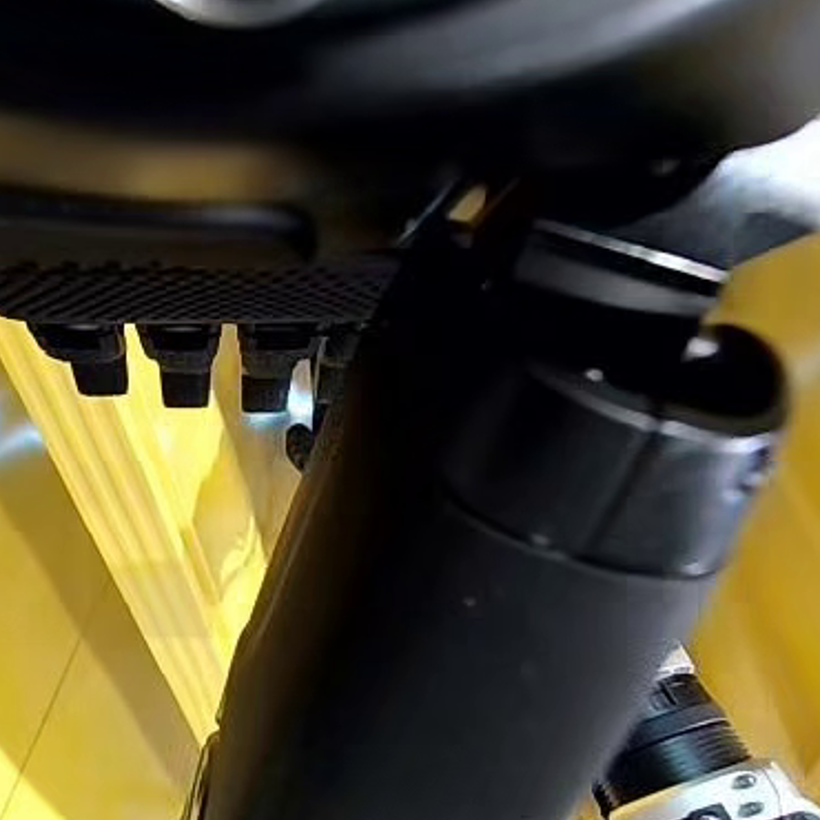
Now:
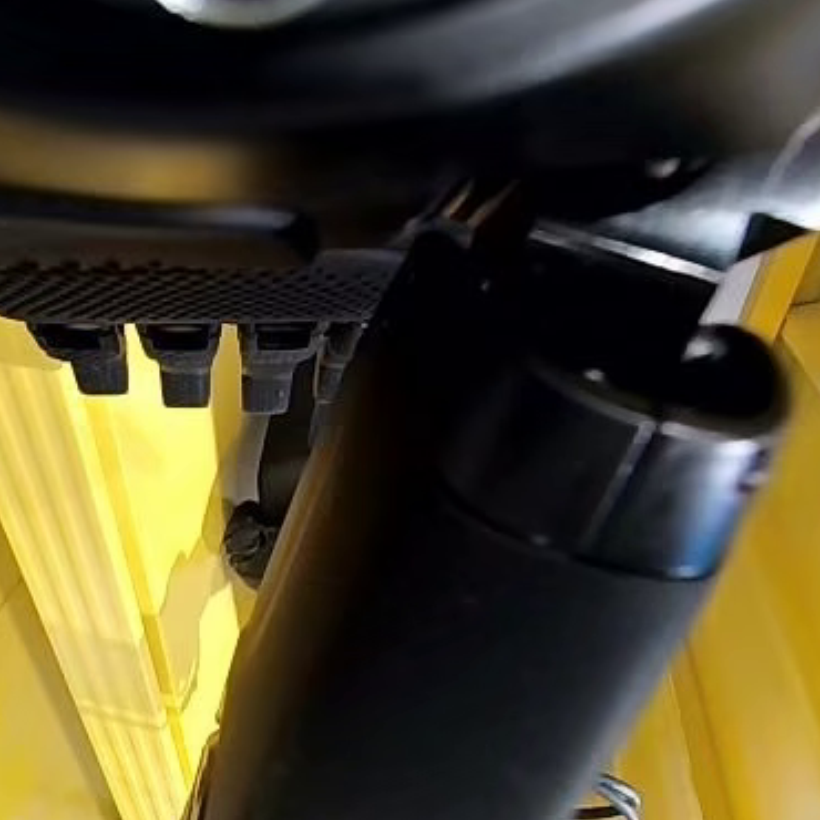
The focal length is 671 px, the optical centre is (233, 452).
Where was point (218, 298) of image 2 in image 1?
on the gripper
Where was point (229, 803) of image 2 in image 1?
on the gripper
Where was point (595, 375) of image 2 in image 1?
on the gripper
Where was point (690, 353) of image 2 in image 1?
on the gripper
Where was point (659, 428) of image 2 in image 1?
on the gripper
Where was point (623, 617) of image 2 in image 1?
on the gripper
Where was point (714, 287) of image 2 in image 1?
on the gripper
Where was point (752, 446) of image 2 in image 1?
on the gripper
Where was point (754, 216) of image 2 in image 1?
on the gripper
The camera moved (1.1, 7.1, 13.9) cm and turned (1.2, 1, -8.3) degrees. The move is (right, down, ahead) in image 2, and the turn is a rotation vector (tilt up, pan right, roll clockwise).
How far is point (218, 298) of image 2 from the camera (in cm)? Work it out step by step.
Match in image 1: it moves with the camera, so can't triangulate
Depth ≈ 8.7 cm
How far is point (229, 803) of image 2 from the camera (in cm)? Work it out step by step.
Match in image 1: it moves with the camera, so can't triangulate
Depth ≈ 8.0 cm
